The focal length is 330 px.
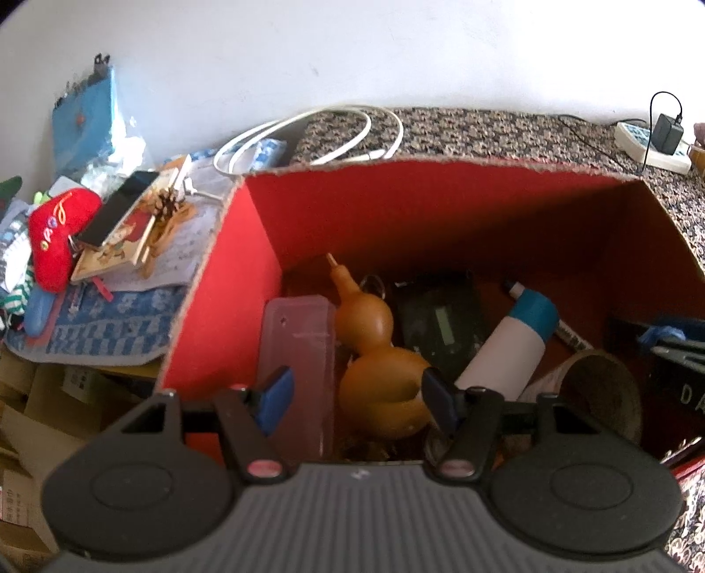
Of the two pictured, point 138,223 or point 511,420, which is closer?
point 511,420

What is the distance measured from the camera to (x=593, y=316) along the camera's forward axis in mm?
236

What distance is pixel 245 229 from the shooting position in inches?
7.60

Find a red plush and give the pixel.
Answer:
(57, 234)

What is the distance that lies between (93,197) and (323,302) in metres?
0.505

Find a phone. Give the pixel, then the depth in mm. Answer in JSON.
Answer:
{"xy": [119, 207], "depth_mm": 381}

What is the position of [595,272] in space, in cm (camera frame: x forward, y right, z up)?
(24.3, 21.0, 1.8)

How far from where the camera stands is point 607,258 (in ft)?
0.732

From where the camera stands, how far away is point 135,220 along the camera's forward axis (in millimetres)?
373

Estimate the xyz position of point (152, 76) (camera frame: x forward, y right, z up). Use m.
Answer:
(0.418, -0.398, 0.406)

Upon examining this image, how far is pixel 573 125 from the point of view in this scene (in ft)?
1.443

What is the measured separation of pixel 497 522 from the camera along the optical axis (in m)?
0.044

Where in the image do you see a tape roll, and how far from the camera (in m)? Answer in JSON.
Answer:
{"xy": [604, 392], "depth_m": 0.167}

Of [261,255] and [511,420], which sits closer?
[511,420]

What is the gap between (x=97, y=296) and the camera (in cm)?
33.7

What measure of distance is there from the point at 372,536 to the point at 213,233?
15.9 centimetres

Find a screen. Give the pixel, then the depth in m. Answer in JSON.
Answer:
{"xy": [441, 326], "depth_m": 0.228}

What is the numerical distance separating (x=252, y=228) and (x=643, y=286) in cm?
28.3

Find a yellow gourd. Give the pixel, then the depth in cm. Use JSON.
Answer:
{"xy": [375, 353], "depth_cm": 18.0}

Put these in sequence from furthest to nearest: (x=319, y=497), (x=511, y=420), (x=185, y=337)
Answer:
(x=185, y=337) → (x=511, y=420) → (x=319, y=497)

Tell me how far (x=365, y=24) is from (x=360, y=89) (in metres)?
0.122

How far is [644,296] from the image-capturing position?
17.6cm

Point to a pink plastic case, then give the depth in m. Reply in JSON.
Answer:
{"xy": [300, 353], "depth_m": 0.206}
